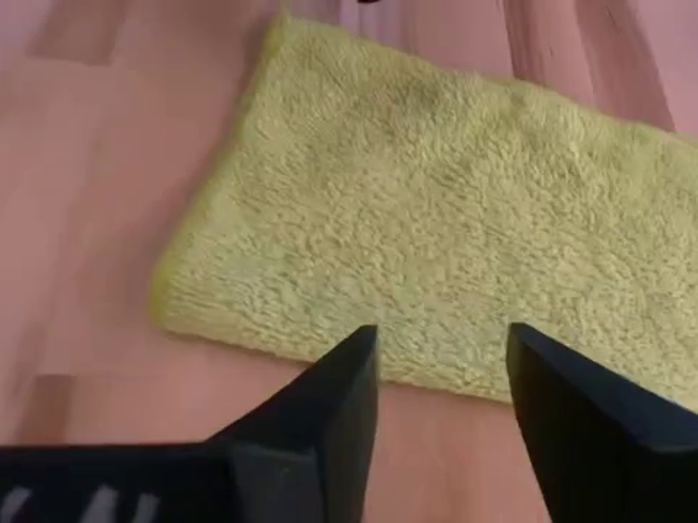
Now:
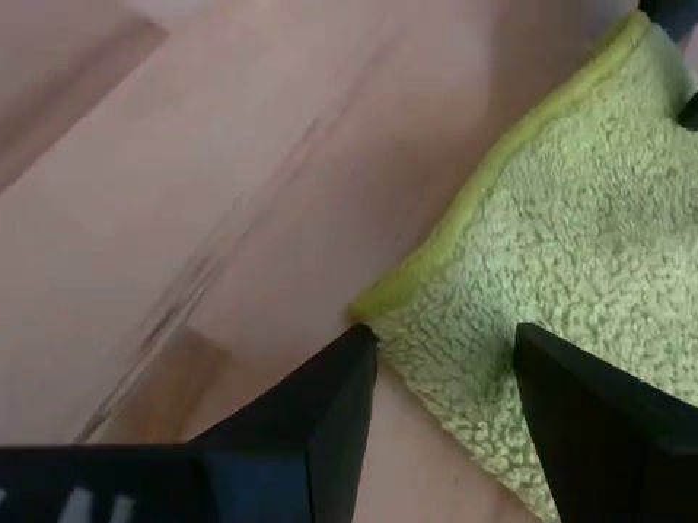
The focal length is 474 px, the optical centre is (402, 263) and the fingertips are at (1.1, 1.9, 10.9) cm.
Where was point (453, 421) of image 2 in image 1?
[245, 337]
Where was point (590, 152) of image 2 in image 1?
[285, 123]
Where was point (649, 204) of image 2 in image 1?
[345, 136]
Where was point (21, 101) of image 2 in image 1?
out of view
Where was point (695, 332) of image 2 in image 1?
[419, 203]
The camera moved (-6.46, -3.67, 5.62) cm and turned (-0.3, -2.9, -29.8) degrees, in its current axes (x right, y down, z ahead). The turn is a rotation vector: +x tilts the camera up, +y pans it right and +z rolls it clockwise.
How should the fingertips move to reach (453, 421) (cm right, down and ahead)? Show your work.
Match in image 1: (245, 337)
Lens distortion: small
Corrected for the turn = (245, 337) rotated by (0.3, 2.9, 29.8) degrees = (255, 253)
Shift in x = 255 - 453 = -198 px
Pixels from centre = 255 - 402 = -147 px
Depth = (focal length × move right - pixels from centre × move ahead) / shift = (474 × (-6.46) - (-147) × 5.62) / (-198) = (-3062.04 - (-826.14)) / (-198) = -2235.9 / (-198) = 11.3 cm
Right of the camera = (x - centre x) × depth / focal length = (453 - 402) × 11.3 / 474 = 1.2 cm
Down from the camera = (y - centre y) × depth / focal length = (421 - 263) × 11.3 / 474 = 3.8 cm
From the fingertips = (right, down, depth) - fingertips = (1.2, 3.8, 11.3) - (1.1, 1.9, 10.9) = (0.1, 1.9, 0.4) cm
Is that point where the fingertips would close? no
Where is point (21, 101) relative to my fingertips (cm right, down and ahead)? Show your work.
Match in image 1: out of view, so can't triangulate
Depth ≈ 9.8 cm
Right of the camera ≈ -8.0 cm
Down from the camera ≈ -3.4 cm
From the fingertips = (right, down, depth) - fingertips = (-8.0, -3.4, 9.8) - (1.1, 1.9, 10.9) = (-9.1, -5.3, -1.1) cm
Is that point where the fingertips would close? no
